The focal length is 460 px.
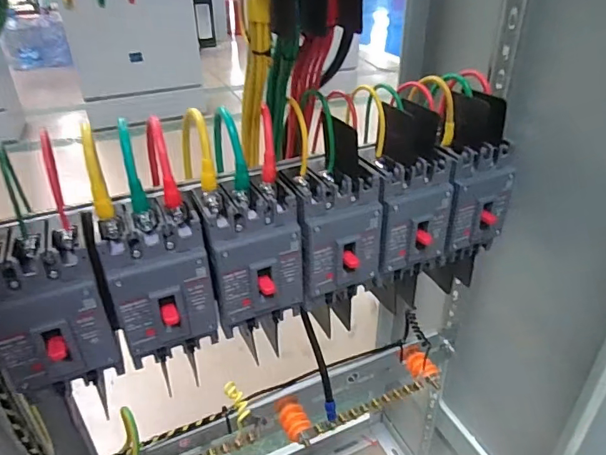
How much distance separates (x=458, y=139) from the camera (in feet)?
1.518

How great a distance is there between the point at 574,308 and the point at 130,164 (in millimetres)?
532

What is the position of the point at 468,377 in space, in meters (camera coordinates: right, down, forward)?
(0.257, 0.232, 0.716)

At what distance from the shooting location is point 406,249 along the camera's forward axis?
1.488ft

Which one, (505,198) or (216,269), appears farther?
(505,198)

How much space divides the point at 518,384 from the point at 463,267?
24.8 centimetres

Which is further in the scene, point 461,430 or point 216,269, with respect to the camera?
point 461,430

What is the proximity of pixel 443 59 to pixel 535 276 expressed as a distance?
0.306 meters

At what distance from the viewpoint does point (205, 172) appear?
376 mm

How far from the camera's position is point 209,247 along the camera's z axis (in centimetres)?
36.6

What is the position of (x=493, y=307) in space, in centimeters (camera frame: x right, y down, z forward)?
(27.2, 11.4, 65.8)

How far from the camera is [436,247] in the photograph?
47.7cm

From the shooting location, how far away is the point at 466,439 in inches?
29.19

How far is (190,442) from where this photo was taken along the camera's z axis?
1.844 feet

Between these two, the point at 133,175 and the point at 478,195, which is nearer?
the point at 133,175

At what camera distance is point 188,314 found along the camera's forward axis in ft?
1.236

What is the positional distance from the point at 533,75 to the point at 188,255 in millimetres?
419

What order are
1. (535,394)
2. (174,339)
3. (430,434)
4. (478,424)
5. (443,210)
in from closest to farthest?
(174,339) < (443,210) < (535,394) < (478,424) < (430,434)

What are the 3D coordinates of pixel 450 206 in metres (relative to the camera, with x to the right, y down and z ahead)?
(0.144, -0.020, 0.452)

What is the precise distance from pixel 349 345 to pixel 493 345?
571 mm

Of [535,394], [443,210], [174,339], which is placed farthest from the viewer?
[535,394]

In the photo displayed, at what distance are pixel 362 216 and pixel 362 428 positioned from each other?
0.763 meters

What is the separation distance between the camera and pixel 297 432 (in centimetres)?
57.2
